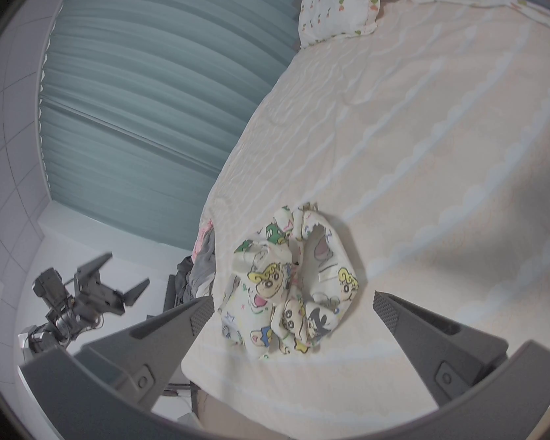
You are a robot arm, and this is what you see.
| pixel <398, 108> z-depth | 16.7 cm |
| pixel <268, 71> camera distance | 110.0 cm |
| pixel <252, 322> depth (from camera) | 21.6 cm |
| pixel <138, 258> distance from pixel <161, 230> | 52.9 cm |
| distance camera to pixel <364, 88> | 22.2 cm |
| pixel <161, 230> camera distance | 222.9 cm |
